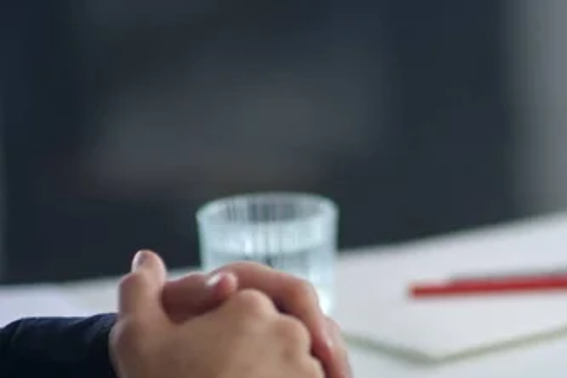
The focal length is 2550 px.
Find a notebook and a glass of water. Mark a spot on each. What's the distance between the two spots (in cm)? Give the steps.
Notebook: pixel (503, 315), depth ~ 151.0 cm
Glass of water: pixel (273, 235), depth ~ 151.9 cm
Offset across the image ~ 14.5 cm
Depth offset = 151.9 - 151.0 = 0.9 cm
Straight-line distance = sqrt(offset across the image**2 + depth offset**2) = sqrt(14.5**2 + 0.9**2) = 14.5 cm
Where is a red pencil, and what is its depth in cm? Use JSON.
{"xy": [538, 283], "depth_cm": 156.1}
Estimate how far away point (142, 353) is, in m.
1.156
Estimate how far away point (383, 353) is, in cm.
146.6
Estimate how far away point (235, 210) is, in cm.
154.4
